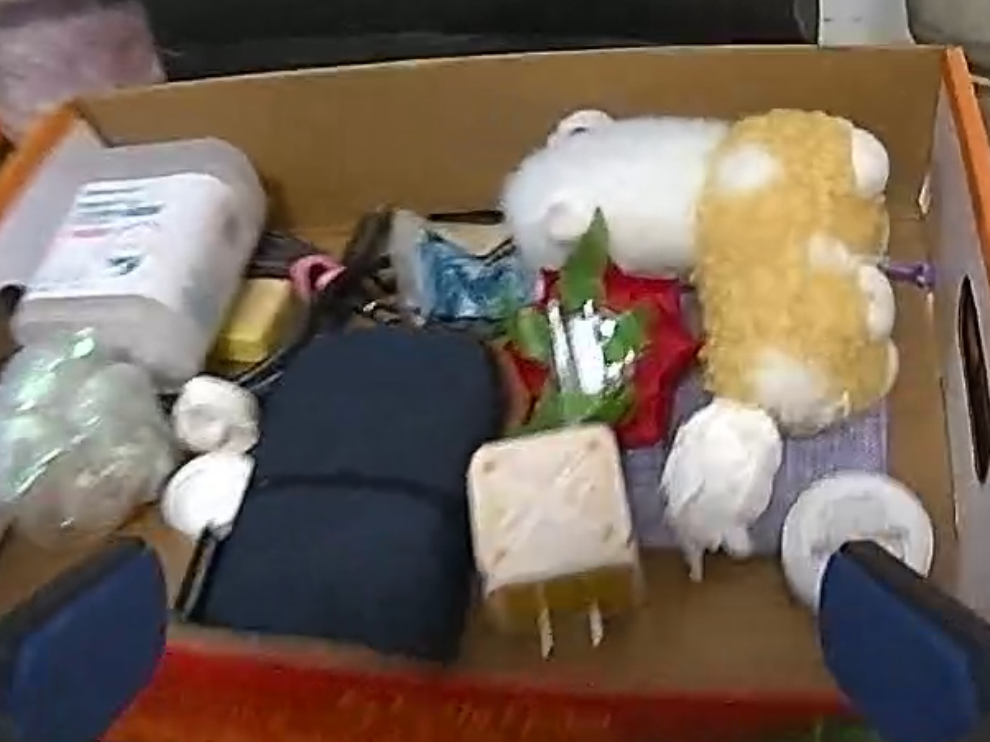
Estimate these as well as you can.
With the gripper opened to 2 cm, will the plush toy at [791, 214] fit between the fingers? Return a boolean.
Answer:
False
i need the depth for the plush toy at [791, 214]
Answer:
About 33.6 cm.
